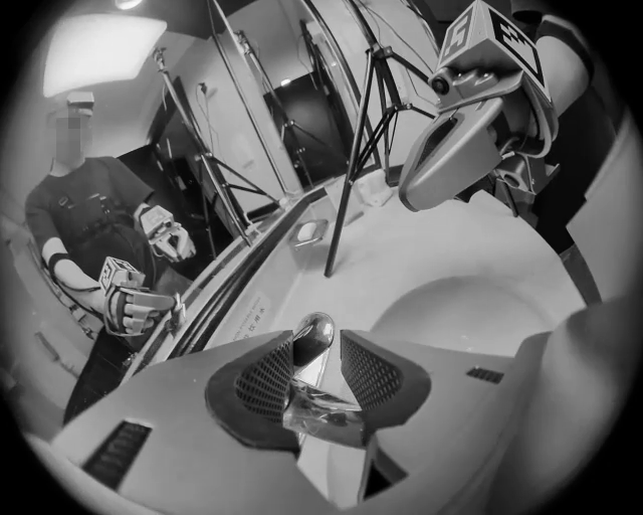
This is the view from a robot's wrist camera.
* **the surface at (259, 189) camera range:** 0.641 m
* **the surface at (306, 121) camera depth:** 0.570 m
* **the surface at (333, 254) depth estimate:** 0.308 m
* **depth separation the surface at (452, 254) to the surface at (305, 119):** 0.317 m
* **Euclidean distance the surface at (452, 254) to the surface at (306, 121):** 0.776 m
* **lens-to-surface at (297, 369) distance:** 0.101 m
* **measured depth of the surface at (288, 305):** 0.299 m
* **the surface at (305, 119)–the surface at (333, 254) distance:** 0.690 m
